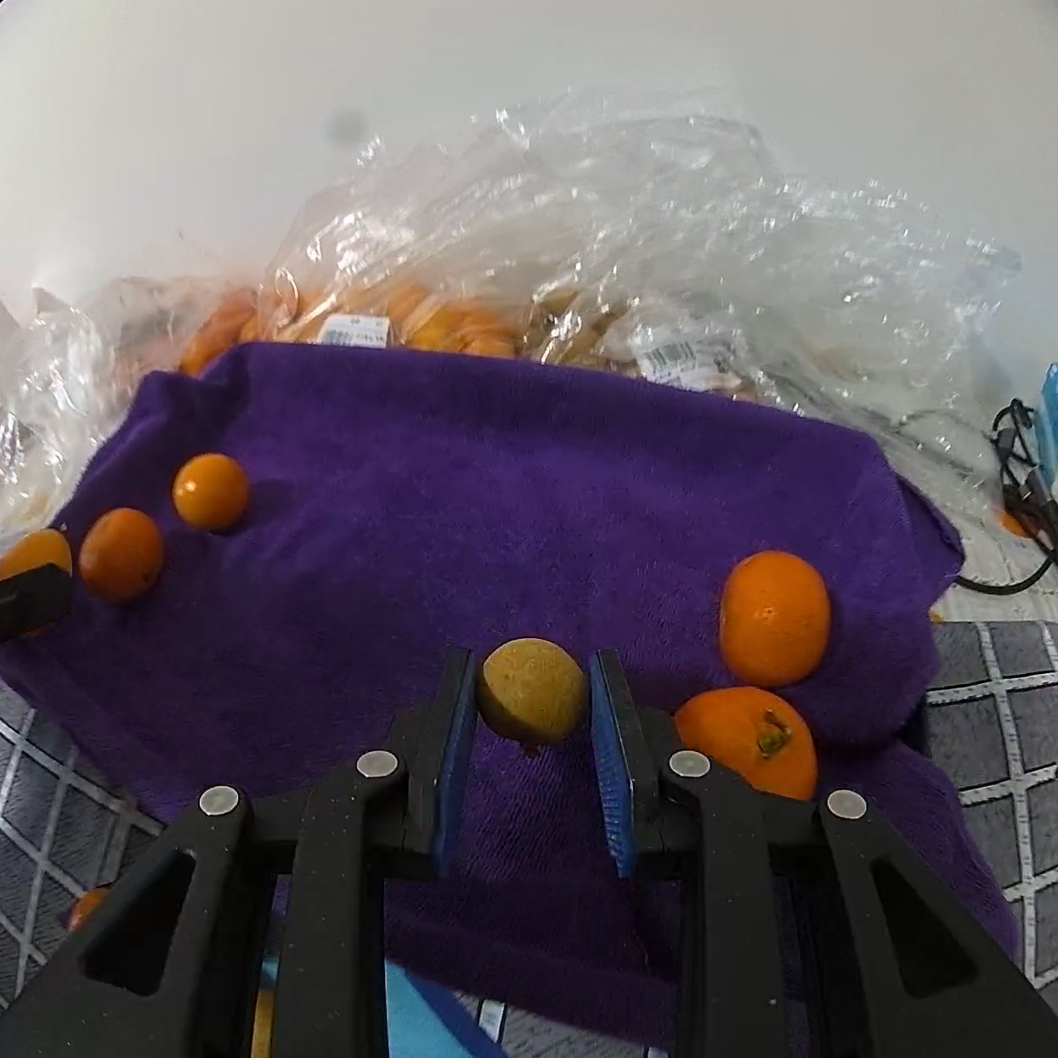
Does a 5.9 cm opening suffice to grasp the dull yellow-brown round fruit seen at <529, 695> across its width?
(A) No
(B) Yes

(B)

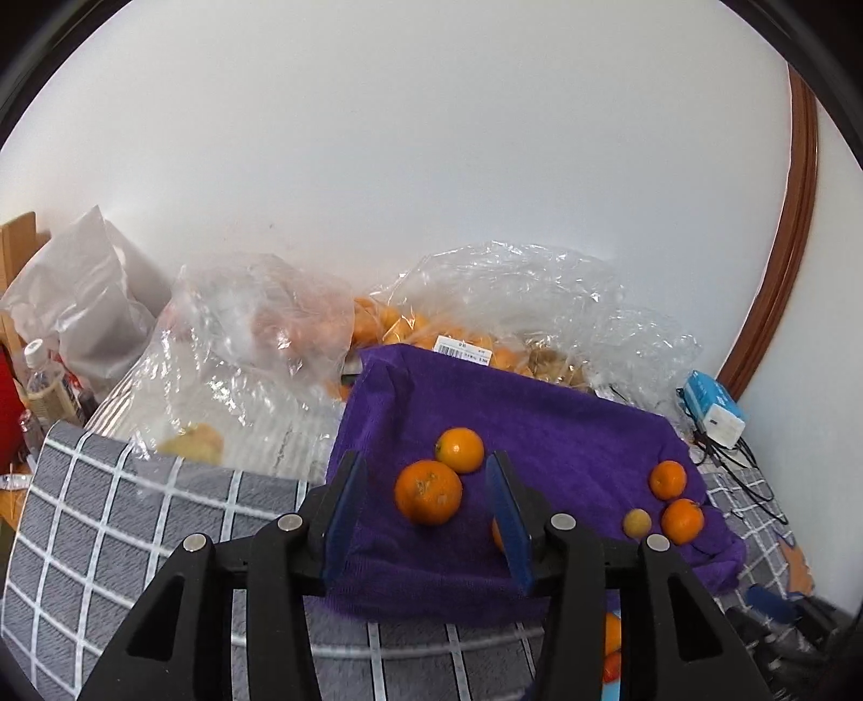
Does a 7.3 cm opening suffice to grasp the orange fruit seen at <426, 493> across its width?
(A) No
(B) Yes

(B)

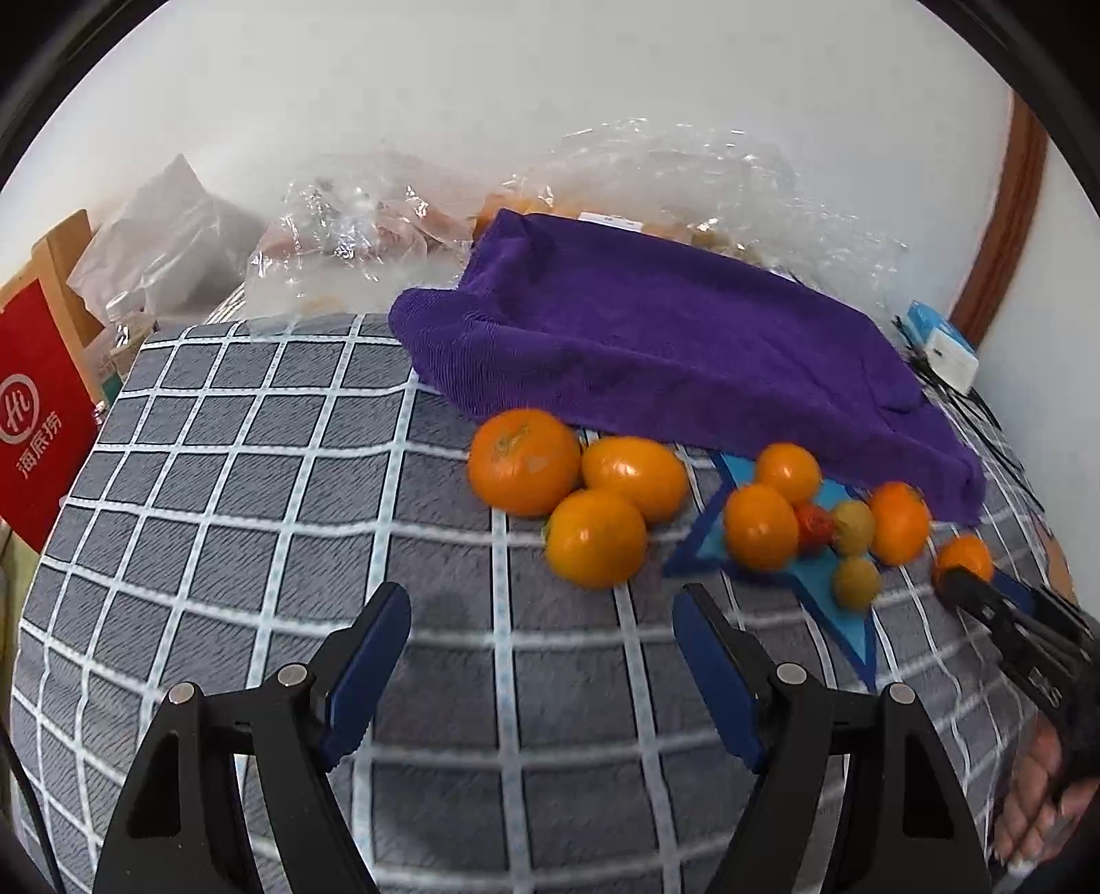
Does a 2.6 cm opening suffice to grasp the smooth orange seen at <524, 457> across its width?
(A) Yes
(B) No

(B)

